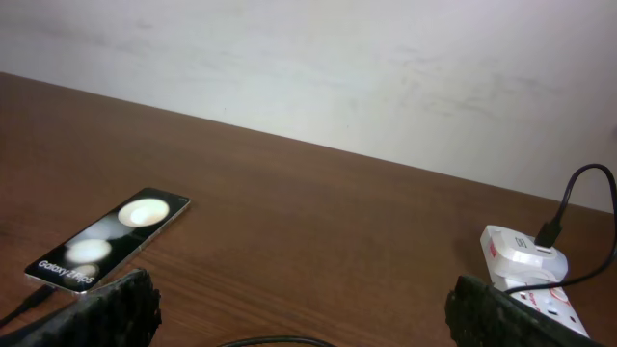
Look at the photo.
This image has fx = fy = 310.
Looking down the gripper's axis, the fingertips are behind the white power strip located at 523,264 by 0.177m.
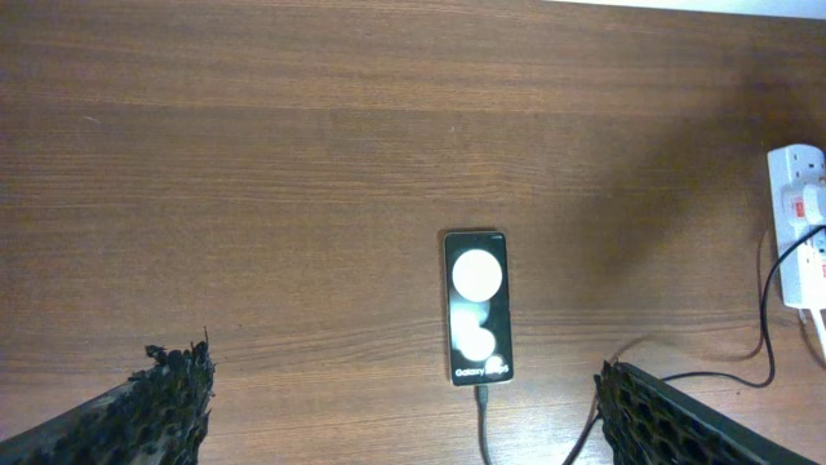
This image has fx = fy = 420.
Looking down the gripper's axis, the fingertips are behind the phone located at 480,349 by 0.283m.
